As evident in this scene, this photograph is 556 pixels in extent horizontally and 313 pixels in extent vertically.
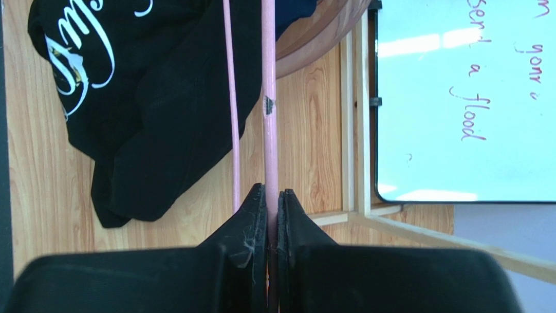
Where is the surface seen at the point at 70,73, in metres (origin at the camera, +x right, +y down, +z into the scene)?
(-0.143, -0.057, 0.227)

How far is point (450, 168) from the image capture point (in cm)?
51.0

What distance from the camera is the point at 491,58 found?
496mm

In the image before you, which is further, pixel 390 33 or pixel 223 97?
pixel 390 33

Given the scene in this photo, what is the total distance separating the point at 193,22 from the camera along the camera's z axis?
24.1 cm

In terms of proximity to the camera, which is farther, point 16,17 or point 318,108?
point 318,108

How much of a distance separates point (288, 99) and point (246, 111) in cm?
18.7

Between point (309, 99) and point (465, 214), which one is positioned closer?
point (309, 99)

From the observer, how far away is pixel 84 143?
0.268 m

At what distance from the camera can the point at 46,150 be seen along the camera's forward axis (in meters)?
0.328

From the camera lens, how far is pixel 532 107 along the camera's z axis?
0.494m

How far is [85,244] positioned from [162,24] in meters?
0.251

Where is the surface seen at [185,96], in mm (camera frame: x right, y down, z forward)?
(-68, -44, 242)

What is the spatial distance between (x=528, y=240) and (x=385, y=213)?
255 mm

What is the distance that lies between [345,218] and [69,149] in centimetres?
36.6

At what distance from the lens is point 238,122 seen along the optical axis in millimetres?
291

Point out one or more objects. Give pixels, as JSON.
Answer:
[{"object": "pink wire hanger", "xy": [269, 90]}]

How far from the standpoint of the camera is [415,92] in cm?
50.9
